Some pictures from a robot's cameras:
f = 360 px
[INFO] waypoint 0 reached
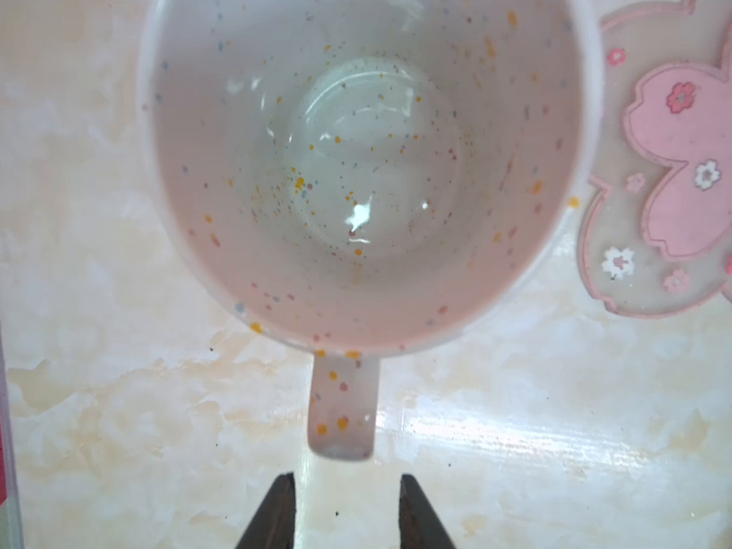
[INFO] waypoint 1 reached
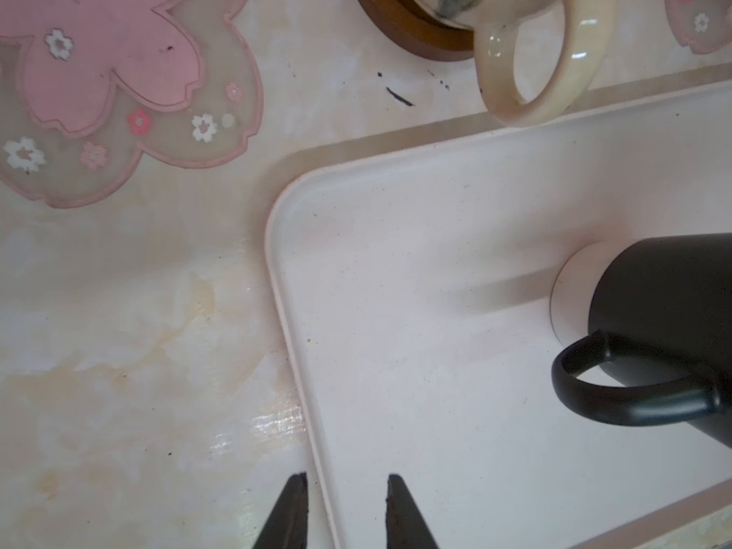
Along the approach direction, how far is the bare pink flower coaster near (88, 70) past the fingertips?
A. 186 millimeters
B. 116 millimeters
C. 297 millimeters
B
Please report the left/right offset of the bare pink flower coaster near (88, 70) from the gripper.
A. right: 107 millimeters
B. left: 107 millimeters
B
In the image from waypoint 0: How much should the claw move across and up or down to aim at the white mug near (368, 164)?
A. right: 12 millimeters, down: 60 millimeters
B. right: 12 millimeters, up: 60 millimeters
B
